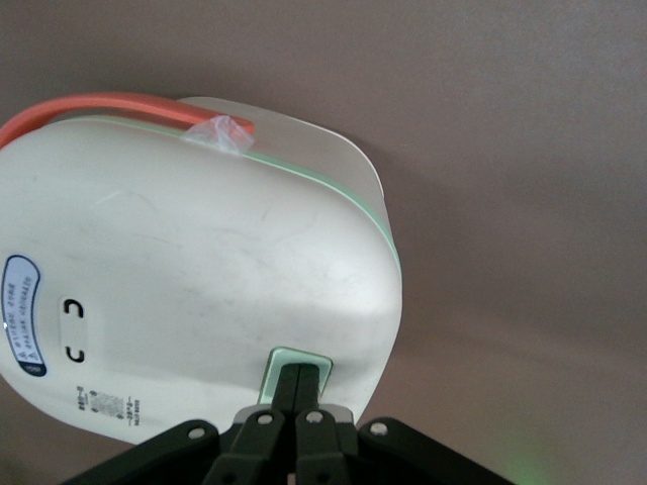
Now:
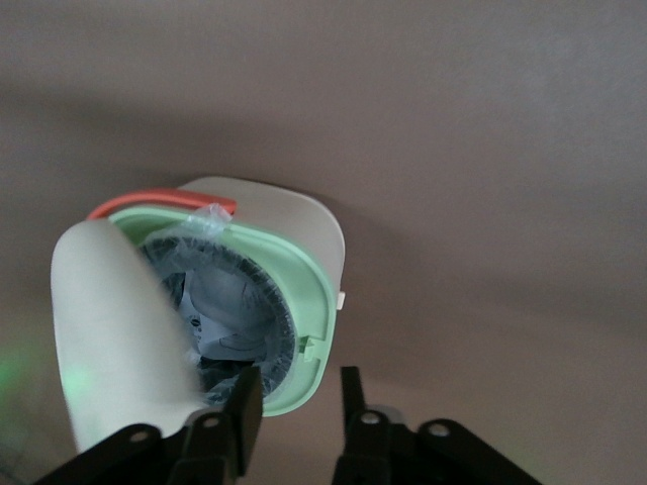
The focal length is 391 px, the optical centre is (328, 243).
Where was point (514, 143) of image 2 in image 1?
[625, 81]
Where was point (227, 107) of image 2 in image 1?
out of view
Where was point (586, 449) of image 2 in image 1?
[625, 456]
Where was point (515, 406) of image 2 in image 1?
[553, 408]
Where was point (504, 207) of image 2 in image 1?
[593, 169]
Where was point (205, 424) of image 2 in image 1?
on the gripper
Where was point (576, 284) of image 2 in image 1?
out of view
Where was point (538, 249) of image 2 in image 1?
[623, 226]
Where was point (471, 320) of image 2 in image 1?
[522, 309]
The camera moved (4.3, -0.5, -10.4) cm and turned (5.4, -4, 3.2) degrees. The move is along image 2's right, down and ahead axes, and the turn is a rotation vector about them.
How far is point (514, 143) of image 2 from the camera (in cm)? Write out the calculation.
Same point in image 1: (625, 81)
Lens distortion: small
With the camera's turn undone = (625, 81) rotated by (-5.4, 4, -3.2) degrees = (649, 98)
Parallax in x = 649 - 514 = 135 px
Pixels from centre = 649 - 328 = 321 px
Depth = (focal length × move right - pixels from centre × move ahead) / parallax = (391 × 4.3 - 321 × (-10.4)) / 135 = (1681.3 - (-3338.4)) / 135 = 5019.7 / 135 = 37.2 cm
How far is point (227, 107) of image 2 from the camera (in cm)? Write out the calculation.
Same point in image 1: out of view, so can't triangulate
Estimated depth ≈ 38.8 cm
